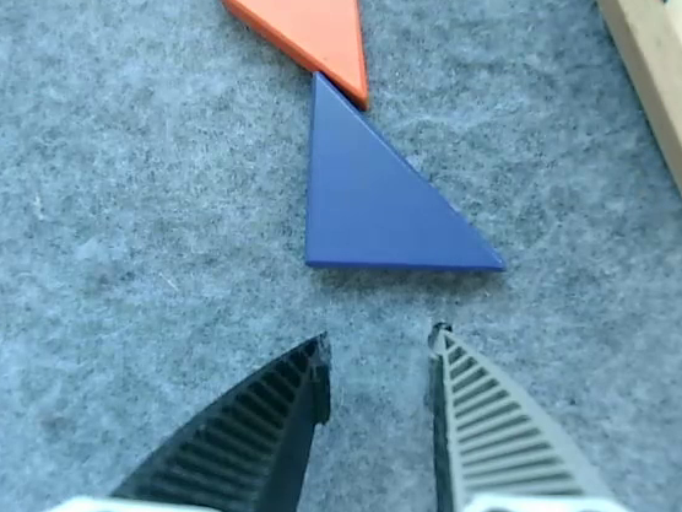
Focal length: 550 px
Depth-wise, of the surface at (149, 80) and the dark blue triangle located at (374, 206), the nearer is the dark blue triangle located at (374, 206).
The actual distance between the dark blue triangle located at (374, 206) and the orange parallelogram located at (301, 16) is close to 5.0 centimetres.
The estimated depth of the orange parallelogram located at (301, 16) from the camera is 13.6 centimetres.
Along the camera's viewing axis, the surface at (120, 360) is 14.1 centimetres out.
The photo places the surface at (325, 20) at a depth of 13.5 centimetres.
